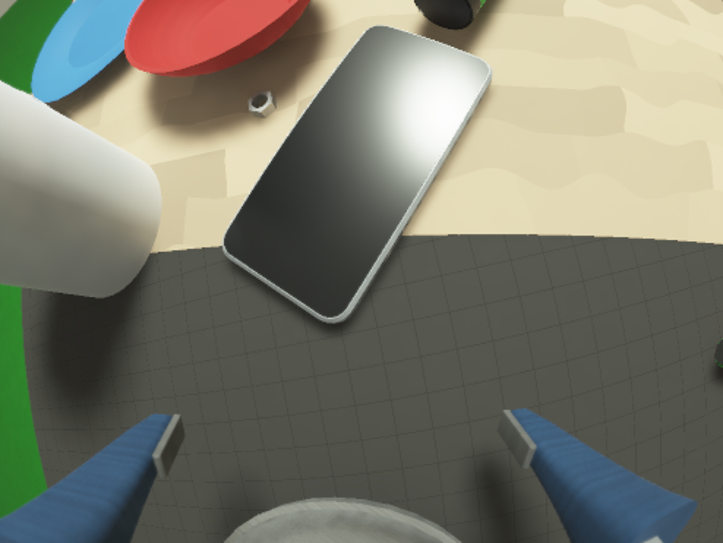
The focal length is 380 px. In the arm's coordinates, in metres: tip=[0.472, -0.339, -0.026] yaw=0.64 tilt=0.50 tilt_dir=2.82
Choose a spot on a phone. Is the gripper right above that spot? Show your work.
Phone: pixel (356, 169)
Going straight down, the gripper lands at: (372, 401)
Offset right in the picture ≈ -0.004 m
Offset up in the picture ≈ 0.097 m
Picture right, in the arm's axes = (cos(yaw), sin(yaw)) = (cos(0.64), sin(0.64)) = (0.802, 0.597)
Picture up, in the arm's axes = (-sin(yaw), cos(yaw)) = (-0.597, 0.802)
Move = offset right × picture right + offset up × picture up = -0.004 × (0.802, 0.597) + 0.097 × (-0.597, 0.802) = (-0.061, 0.075) m
Goal = tip + move = (0.472, -0.339) + (-0.061, 0.075) = (0.411, -0.264) m
Length of the move = √((-0.061)² + 0.075²) = 0.097 m
Lined up (within 0.02 m)? 0.097 ≥ 0.02, so no
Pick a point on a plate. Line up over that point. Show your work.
Plate: pixel (97, 25)
Going straight down, the gripper lands at: (372, 401)
Offset right in the picture ≈ -0.237 m
Offset up in the picture ≈ 0.306 m
Picture right, in the arm's axes = (cos(yaw), sin(yaw)) = (cos(0.64), sin(0.64)) = (0.802, 0.597)
Picture up, in the arm's axes = (-sin(yaw), cos(yaw)) = (-0.597, 0.802)
Move = offset right × picture right + offset up × picture up = -0.237 × (0.802, 0.597) + 0.306 × (-0.597, 0.802) = (-0.373, 0.104) m
Goal = tip + move = (0.472, -0.339) + (-0.373, 0.104) = (0.099, -0.235) m
Length of the move = √((-0.373)² + 0.104²) = 0.387 m
Lined up already (within 0.02 m)? 0.387 ≥ 0.02, so no
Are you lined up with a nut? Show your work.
Nut: pixel (261, 100)
Going straight down, the gripper lands at: (372, 401)
Offset right in the picture ≈ -0.054 m
Offset up in the picture ≈ 0.149 m
Picture right, in the arm's axes = (cos(yaw), sin(yaw)) = (cos(0.64), sin(0.64)) = (0.802, 0.597)
Picture up, in the arm's axes = (-sin(yaw), cos(yaw)) = (-0.597, 0.802)
Move = offset right × picture right + offset up × picture up = -0.054 × (0.802, 0.597) + 0.149 × (-0.597, 0.802) = (-0.132, 0.087) m
Goal = tip + move = (0.472, -0.339) + (-0.132, 0.087) = (0.340, -0.252) m
Length of the move = √((-0.132)² + 0.087²) = 0.158 m
Lined up (within 0.02 m)? 0.158 ≥ 0.02, so no
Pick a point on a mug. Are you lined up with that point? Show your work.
Mug: pixel (32, 199)
Going straight down, the gripper lands at: (372, 401)
Offset right in the picture ≈ -0.116 m
Offset up in the picture ≈ 0.077 m
Picture right, in the arm's axes = (cos(yaw), sin(yaw)) = (cos(0.64), sin(0.64)) = (0.802, 0.597)
Picture up, in the arm's axes = (-sin(yaw), cos(yaw)) = (-0.597, 0.802)
Move = offset right × picture right + offset up × picture up = -0.116 × (0.802, 0.597) + 0.077 × (-0.597, 0.802) = (-0.139, -0.007) m
Goal = tip + move = (0.472, -0.339) + (-0.139, -0.007) = (0.333, -0.346) m
Length of the move = √((-0.139)² + (-0.007)²) = 0.139 m
Lined up (within 0.02 m)? 0.139 ≥ 0.02, so no
